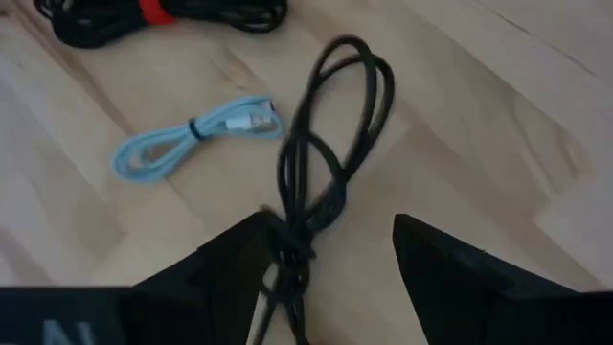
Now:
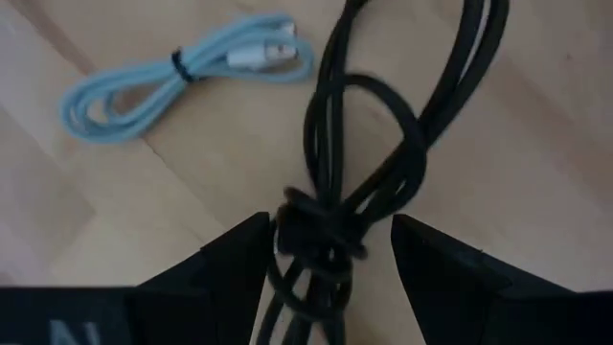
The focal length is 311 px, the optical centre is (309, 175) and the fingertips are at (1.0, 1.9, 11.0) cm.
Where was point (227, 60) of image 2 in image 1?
[226, 125]
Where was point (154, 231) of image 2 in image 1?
[169, 249]
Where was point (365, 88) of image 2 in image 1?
[314, 145]
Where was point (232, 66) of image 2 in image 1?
[229, 129]
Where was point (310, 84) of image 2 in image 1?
[283, 141]
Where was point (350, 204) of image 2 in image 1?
[304, 220]
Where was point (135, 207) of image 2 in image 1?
[156, 231]
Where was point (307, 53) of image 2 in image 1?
[280, 120]
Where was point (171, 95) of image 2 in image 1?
[187, 148]
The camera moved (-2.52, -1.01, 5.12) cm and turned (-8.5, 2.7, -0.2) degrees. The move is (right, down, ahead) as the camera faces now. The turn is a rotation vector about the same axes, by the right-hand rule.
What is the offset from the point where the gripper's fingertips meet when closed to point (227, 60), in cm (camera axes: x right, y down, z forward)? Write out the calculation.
Same point in image 1: (226, 125)
Lens distortion: small
Corrected for the turn = (226, 125) rotated by (8.5, -2.7, 0.2) degrees = (207, 75)
Disparity in x = 207 − 227 = -20 px
Pixels from centre = 207 − 309 = -102 px
Depth = (focal length × move right − pixels from centre × move ahead) / disparity = (311 × (-2.52) − (-102) × 5.12) / (-20) = (-783.72 − (-522.24)) / (-20) = -261.48 / (-20) = 13.1 cm
Right of the camera = (x − centre x) × depth / focal length = (227 − 309) × 13.1 / 311 = -3.5 cm
Down from the camera = (y − centre y) × depth / focal length = (60 − 175) × 13.1 / 311 = -4.8 cm
Offset = (right, down, depth) − fingertips = (-3.5, -4.8, 13.1) − (1.0, 1.9, 11.0) = (-4.5, -6.7, 2.1) cm
Between the fingers? no
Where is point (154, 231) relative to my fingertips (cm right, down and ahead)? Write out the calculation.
Same point in image 1: (169, 249)
Lens distortion: small
Corrected for the turn = (169, 249) rotated by (8.5, -2.7, 0.2) degrees = (154, 202)
Disparity in y = 202 − 231 = -29 px
Pixels from centre = 202 − 175 = 27 px
Depth = (focal length × move down − pixels from centre × move ahead) / disparity = (311 × (-1.01) − 27 × 5.12) / (-29) = (-314.11 − 138.24) / (-29) = -452.35 / (-29) = 15.6 cm
Right of the camera = (x − centre x) × depth / focal length = (154 − 309) × 15.6 / 311 = -7.8 cm
Down from the camera = (y − centre y) × depth / focal length = (231 − 175) × 15.6 / 311 = 2.8 cm
Offset = (right, down, depth) − fingertips = (-7.8, 2.8, 15.6) − (1.0, 1.9, 11.0) = (-8.8, 0.9, 4.6) cm
Between the fingers? no
